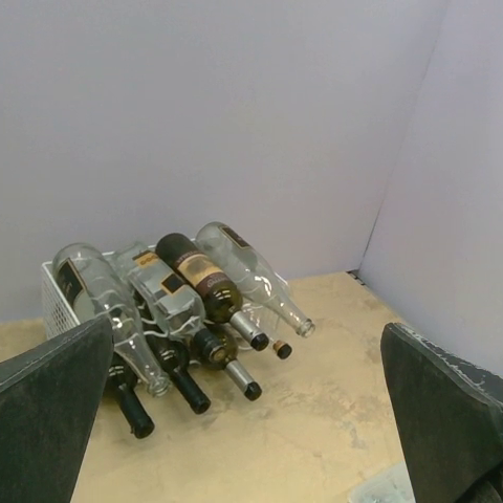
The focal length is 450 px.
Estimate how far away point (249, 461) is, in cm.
66.3
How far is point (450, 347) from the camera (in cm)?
104.3
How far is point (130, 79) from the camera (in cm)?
71.4
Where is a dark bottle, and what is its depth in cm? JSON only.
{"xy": [172, 353], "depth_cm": 71.6}
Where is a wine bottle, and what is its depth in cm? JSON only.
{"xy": [178, 250], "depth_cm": 80.3}
